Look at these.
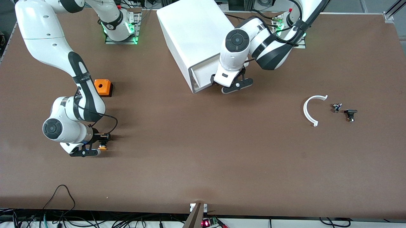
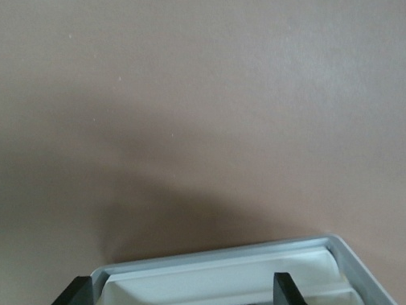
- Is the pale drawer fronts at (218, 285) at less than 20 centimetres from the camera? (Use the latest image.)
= no
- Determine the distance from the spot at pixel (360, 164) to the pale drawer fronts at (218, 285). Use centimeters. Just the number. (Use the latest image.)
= 20.1
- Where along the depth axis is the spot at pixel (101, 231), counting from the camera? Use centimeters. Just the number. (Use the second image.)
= 36.5
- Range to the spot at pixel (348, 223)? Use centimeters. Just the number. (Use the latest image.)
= 34.1
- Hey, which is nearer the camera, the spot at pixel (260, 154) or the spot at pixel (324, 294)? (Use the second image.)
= spot at pixel (324, 294)
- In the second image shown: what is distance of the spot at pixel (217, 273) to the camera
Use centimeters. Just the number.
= 34.0
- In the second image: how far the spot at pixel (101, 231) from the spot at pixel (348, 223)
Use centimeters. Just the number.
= 28.3
